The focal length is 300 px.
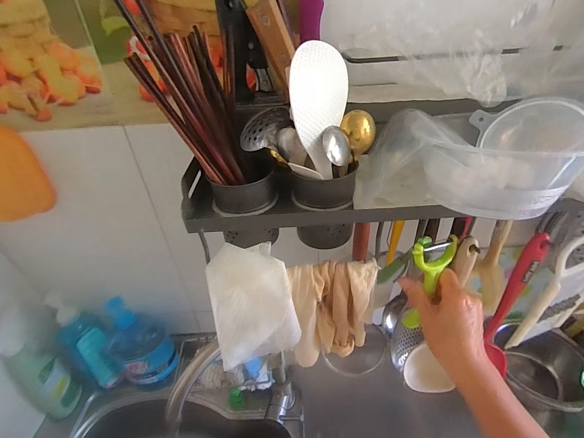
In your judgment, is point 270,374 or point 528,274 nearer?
point 528,274

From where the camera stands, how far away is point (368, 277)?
14.30 inches

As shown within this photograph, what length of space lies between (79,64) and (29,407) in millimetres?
651

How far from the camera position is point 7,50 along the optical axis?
0.41 m

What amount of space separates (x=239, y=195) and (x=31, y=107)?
0.39 meters

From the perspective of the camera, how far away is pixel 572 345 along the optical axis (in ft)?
2.11

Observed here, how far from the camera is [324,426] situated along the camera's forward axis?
0.63 metres

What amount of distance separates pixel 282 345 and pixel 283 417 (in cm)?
34.4

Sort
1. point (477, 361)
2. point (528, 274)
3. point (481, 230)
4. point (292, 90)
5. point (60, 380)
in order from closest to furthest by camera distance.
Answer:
point (292, 90) → point (477, 361) → point (528, 274) → point (481, 230) → point (60, 380)

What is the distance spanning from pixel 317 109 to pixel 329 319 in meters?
0.26

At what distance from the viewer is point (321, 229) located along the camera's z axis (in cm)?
37.2

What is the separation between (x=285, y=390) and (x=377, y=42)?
63.8 centimetres

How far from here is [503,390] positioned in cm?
30.5

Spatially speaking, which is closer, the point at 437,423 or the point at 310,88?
the point at 310,88

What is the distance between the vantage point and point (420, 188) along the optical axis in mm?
376

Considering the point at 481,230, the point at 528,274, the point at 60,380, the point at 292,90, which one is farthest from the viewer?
the point at 60,380

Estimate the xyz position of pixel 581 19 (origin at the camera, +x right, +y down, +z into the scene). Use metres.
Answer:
(0.375, -0.258, 0.392)

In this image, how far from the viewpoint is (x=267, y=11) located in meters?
0.32

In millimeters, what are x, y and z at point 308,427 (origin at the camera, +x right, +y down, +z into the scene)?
(33, 430, 625)

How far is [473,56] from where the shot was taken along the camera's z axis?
31.5 centimetres

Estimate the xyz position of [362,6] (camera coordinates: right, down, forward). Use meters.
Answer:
(0.090, -0.271, 0.386)

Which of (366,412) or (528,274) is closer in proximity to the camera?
(528,274)

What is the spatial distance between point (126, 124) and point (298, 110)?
0.33 meters
